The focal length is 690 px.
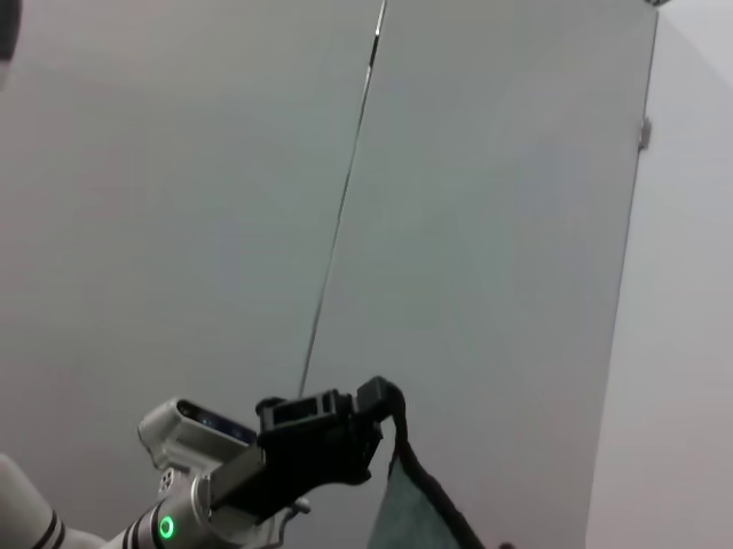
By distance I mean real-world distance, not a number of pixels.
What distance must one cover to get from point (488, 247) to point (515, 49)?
0.852 feet

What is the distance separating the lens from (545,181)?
0.869m

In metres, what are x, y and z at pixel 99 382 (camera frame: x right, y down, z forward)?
(-0.271, 0.105, 0.690)

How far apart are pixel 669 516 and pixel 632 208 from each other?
0.379 m

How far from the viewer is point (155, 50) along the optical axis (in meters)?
0.750

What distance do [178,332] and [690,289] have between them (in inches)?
22.57

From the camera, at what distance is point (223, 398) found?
72.3cm

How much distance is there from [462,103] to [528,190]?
13.5 centimetres

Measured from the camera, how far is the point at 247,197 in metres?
0.757

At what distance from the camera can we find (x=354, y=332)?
2.536 feet

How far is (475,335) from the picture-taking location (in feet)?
2.674

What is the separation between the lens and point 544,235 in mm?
859

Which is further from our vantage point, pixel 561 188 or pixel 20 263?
pixel 561 188

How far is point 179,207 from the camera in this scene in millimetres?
735

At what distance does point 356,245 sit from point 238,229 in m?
0.133

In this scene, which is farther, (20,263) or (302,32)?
(302,32)

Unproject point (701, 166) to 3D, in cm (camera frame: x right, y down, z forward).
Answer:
(39.0, -13.1, 83.3)

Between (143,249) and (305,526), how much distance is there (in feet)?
1.095

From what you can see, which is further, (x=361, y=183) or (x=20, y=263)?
(x=361, y=183)

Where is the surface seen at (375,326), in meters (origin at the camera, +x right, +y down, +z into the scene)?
(0.001, 0.057, 0.780)

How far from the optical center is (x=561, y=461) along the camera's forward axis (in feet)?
2.708
